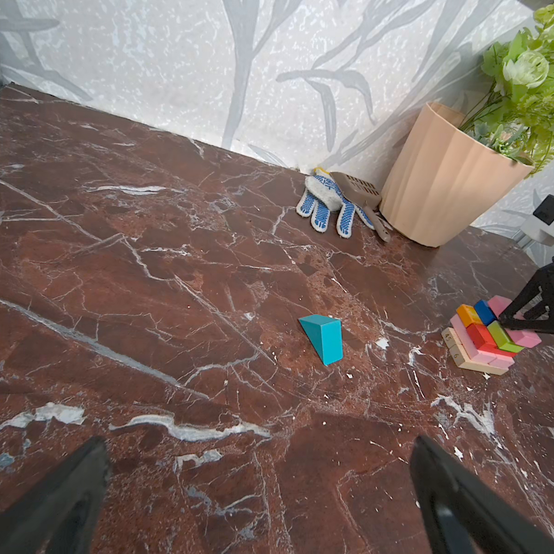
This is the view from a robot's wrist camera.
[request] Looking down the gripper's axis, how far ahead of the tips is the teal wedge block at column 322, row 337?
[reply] The teal wedge block at column 322, row 337 is 0.206 m ahead.
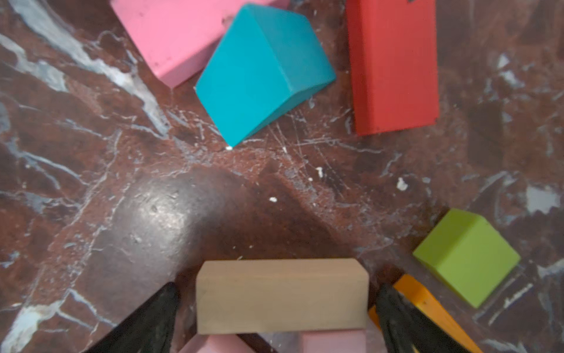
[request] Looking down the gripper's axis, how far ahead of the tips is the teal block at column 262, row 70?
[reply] The teal block at column 262, row 70 is 0.012 m ahead.
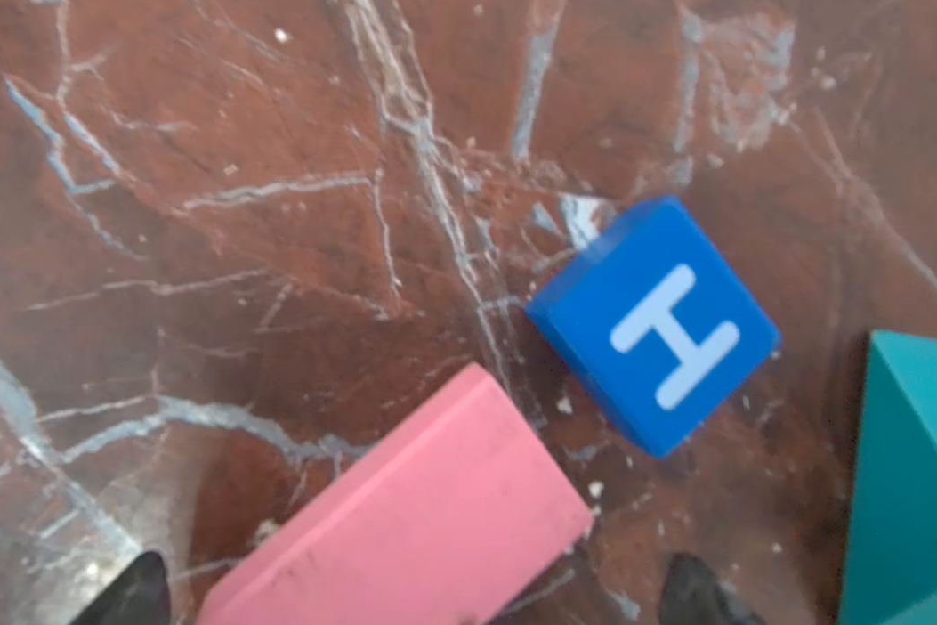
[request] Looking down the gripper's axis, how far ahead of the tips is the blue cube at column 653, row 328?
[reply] The blue cube at column 653, row 328 is 0.022 m ahead.
